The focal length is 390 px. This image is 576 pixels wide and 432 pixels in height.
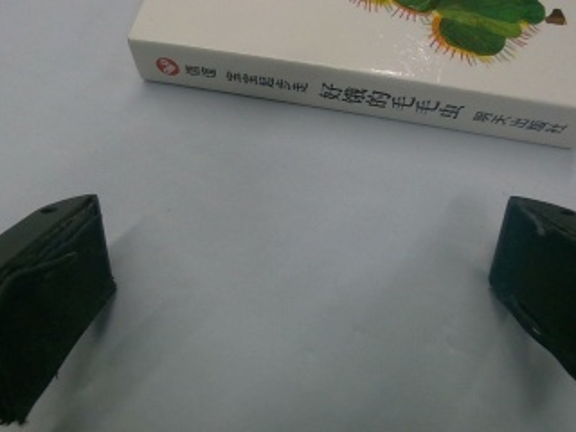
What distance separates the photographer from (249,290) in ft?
0.314

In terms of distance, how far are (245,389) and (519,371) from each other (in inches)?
2.49

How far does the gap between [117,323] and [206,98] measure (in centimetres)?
6.8

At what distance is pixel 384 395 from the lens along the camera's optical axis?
0.088 meters

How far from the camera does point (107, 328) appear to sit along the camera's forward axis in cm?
9.1

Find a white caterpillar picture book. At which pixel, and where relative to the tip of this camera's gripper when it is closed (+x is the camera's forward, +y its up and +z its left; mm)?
(371, 92), offset (-4, 36, -17)

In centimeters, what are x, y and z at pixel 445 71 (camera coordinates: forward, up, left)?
(10.4, 3.8, -4.1)

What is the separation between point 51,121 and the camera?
4.41 inches

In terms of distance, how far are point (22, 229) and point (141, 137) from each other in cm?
5.2

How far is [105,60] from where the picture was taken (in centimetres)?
12.2

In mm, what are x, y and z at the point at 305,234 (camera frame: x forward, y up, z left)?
(102, -5, -4)

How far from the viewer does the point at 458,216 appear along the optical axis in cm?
10.6

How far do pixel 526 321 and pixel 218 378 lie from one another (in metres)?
0.066

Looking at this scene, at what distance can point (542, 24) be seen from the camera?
0.367 ft

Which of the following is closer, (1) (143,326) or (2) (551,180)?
(1) (143,326)

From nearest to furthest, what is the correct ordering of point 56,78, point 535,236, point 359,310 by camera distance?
point 535,236
point 359,310
point 56,78

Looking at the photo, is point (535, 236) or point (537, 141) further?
point (537, 141)

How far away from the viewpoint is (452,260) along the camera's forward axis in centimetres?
10.1
